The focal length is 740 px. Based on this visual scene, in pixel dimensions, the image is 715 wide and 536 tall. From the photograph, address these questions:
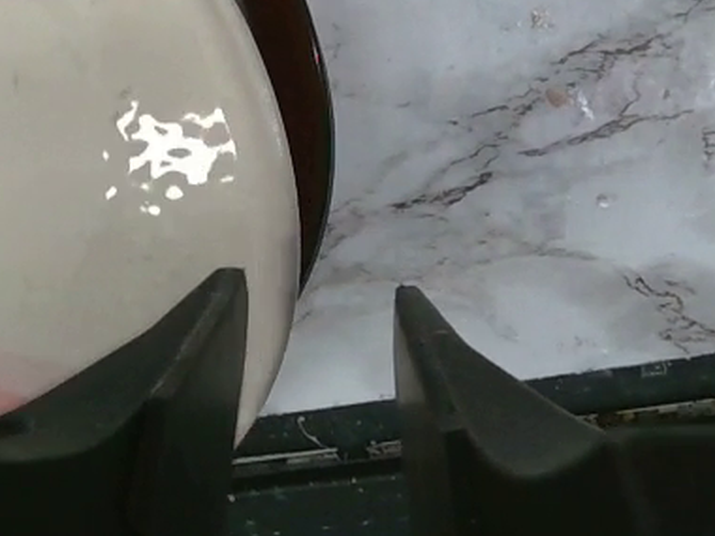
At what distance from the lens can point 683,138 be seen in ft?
0.672

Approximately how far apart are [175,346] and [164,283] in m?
0.078

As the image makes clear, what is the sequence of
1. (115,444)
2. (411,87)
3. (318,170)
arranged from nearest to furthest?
(115,444)
(318,170)
(411,87)

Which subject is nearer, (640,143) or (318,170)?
(318,170)

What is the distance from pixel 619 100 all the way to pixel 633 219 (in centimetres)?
3.6

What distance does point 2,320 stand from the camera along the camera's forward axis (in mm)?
188

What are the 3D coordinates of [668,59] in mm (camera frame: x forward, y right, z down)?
(196, 85, -57)

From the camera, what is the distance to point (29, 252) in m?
0.182

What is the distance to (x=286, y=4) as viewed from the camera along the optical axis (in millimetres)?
153

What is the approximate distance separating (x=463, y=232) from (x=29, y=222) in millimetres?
120

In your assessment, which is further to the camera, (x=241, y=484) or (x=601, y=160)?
(x=241, y=484)

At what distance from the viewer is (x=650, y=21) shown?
7.56 inches

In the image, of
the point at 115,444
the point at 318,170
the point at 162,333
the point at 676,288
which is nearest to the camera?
the point at 115,444

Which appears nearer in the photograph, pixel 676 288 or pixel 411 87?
pixel 411 87

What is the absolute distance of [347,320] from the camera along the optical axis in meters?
0.237

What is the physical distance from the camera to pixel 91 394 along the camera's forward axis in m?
0.086

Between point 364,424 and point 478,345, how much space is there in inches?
1.94

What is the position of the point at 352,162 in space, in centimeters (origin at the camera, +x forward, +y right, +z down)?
(21.4, -0.1, -3.1)

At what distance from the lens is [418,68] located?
0.661ft

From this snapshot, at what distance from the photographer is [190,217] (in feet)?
0.544

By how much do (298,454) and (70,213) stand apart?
0.126 metres

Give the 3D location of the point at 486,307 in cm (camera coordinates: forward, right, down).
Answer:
(23.2, 4.0, 1.2)

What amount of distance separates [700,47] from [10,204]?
18.4cm
